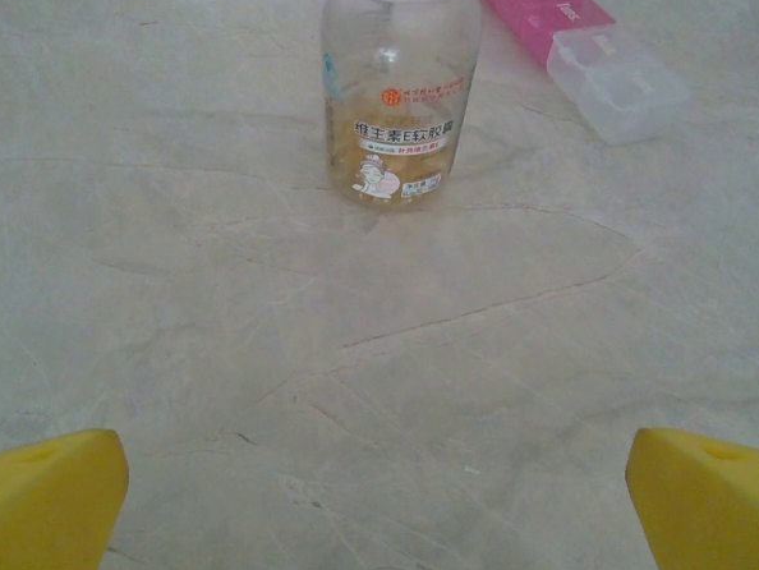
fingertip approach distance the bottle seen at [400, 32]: 0.086 m
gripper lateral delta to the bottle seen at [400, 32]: right: 0.007 m
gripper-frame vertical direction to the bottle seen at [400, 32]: up
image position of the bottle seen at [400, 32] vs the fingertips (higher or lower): higher
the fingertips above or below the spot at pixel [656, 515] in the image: above
